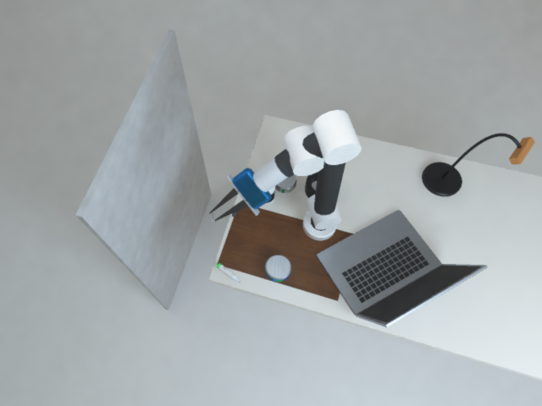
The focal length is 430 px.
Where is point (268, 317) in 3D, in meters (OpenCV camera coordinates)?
(-0.017, 0.601, 2.281)

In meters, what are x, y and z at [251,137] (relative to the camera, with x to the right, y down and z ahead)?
(-0.127, -0.417, 2.758)

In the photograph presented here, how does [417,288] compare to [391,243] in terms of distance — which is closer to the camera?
[417,288]

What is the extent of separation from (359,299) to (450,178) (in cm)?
55.7

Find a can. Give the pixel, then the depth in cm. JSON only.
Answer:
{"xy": [278, 268], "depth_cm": 141.2}

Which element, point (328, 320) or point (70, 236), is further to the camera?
point (70, 236)

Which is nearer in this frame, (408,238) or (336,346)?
(408,238)

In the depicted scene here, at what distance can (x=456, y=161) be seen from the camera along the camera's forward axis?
1.48 metres

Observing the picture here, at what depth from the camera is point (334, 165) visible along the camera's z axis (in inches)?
41.95

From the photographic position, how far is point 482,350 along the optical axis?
135.9 centimetres

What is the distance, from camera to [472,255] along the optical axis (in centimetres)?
148.8

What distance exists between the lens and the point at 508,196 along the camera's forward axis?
1.58m

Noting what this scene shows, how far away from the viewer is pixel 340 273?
1.43 metres

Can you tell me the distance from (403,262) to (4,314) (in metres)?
2.07

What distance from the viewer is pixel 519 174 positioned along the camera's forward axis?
1.62 m

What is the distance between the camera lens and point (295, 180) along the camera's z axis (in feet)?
5.09

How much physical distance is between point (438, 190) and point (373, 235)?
0.953ft

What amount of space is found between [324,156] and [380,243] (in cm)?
60.2

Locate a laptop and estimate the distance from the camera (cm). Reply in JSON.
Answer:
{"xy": [389, 271], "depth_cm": 144.2}
